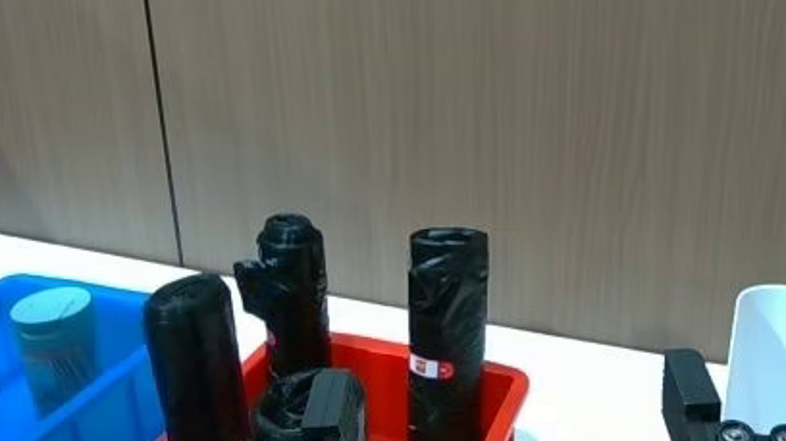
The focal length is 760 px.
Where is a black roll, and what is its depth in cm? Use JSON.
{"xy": [445, 255], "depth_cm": 41.7}
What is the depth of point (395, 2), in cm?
59.2
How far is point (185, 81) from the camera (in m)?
0.674
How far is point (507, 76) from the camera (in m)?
0.581
